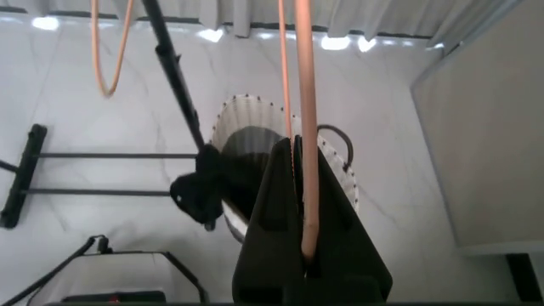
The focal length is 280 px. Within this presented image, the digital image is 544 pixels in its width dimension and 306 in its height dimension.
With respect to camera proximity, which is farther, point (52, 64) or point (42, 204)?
point (52, 64)

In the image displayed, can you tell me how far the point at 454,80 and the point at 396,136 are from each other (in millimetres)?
323

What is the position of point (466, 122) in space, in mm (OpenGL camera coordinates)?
(782, 123, -1080)

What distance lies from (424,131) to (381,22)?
1.845 feet

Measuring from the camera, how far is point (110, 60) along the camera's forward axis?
125.9cm

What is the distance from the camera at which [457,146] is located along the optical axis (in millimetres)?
1113

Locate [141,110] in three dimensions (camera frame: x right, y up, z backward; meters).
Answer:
(-0.560, 0.187, -1.194)

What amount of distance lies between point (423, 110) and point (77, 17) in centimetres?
171.6

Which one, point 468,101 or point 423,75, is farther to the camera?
point 423,75

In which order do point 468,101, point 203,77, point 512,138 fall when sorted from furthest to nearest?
point 203,77 > point 468,101 > point 512,138

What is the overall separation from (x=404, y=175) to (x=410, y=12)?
2.664 feet

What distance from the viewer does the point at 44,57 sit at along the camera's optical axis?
1233 millimetres

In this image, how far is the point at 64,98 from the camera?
1.179m

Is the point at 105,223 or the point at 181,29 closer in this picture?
the point at 105,223

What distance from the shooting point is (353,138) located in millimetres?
1235

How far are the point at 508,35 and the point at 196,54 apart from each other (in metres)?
1.242

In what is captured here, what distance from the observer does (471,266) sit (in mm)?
1093

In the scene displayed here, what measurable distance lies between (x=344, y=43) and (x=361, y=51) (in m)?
0.097

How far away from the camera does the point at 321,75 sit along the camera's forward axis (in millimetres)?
1343

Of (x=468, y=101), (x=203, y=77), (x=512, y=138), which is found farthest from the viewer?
(x=203, y=77)

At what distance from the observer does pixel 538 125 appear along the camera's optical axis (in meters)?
0.848

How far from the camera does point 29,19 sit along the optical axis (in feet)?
4.204

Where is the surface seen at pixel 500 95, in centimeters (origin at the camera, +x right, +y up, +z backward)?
(81.8, 20.6, -96.1)
